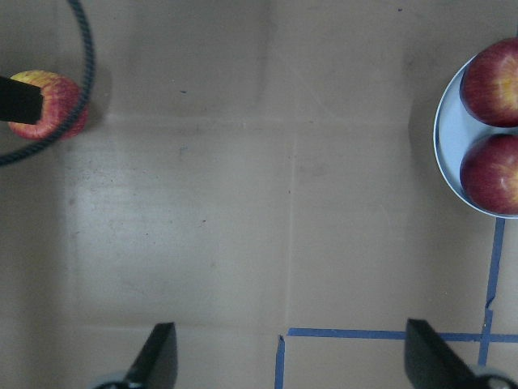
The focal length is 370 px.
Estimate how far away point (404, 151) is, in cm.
40.0
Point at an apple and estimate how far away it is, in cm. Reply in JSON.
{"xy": [490, 79], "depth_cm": 32.6}
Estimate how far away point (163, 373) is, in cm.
12.7
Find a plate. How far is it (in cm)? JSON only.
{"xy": [456, 129], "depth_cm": 39.0}
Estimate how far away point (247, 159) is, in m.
0.41
